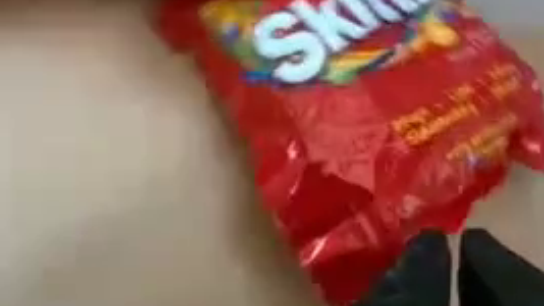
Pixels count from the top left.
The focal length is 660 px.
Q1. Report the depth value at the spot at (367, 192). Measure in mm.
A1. around 118 millimeters

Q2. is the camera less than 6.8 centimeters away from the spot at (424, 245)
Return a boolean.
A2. false

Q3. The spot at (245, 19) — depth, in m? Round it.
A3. around 0.13 meters

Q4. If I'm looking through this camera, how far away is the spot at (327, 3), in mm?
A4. around 137 millimeters

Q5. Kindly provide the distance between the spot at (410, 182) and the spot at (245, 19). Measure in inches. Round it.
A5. around 2 inches

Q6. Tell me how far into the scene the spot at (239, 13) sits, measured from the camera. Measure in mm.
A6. around 135 millimeters

